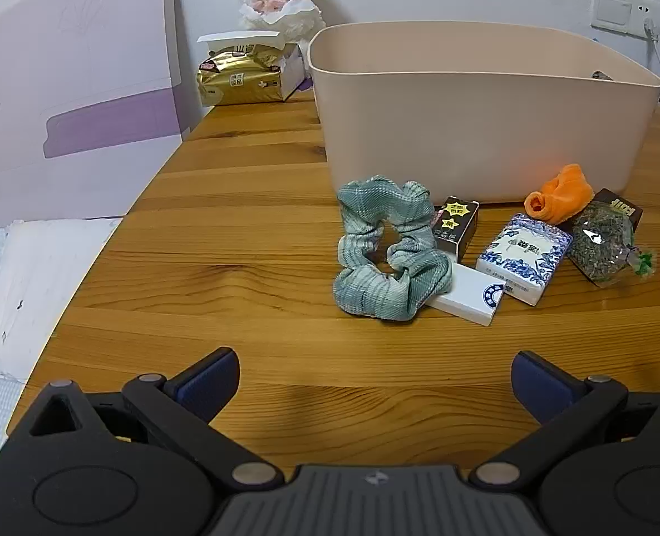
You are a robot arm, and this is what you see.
1. I need the actual distance from the point at 298,420 to the white box at 468,293, not the on-screen one.
From the point at 298,420 to the white box at 468,293 it is 12.5 centimetres.
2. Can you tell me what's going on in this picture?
A gripper's two open jaws face a wooden table holding a large bin and a cluster of small items, including a scrunchie and some little boxes.
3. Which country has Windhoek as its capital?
Namibia
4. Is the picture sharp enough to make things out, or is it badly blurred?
Fairly sharp and clear
5. As seen in the photo, which lies farther from the camera: the white box at 468,293 or the point at 398,28?
For the white box at 468,293 versus the point at 398,28, the deeper object is the point at 398,28.
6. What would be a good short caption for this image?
Gripper facing a cluttered wooden tabletop
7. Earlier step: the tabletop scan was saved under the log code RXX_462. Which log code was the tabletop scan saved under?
The tabletop scan was saved under RXX_462.
